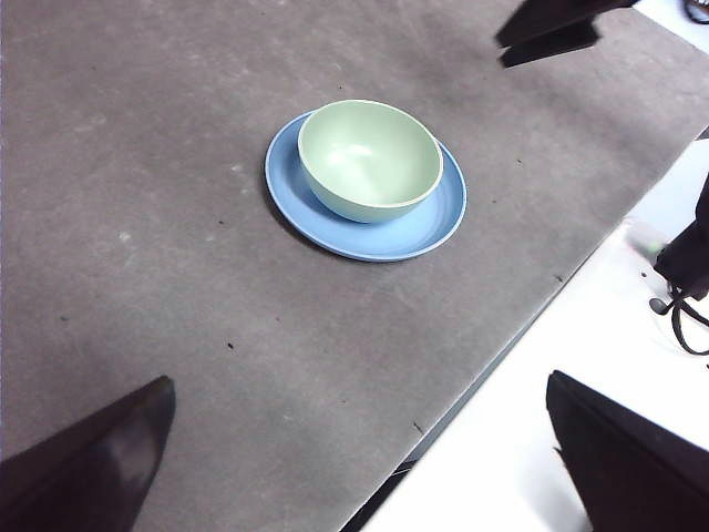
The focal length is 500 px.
The plate located at (427, 228) appears at a camera distance of 491 millimeters.
Measured from the camera, the bowl located at (369, 160) is 526 millimeters away.
Of pixel (655, 241) and pixel (607, 375), the shallower in depth is pixel (607, 375).
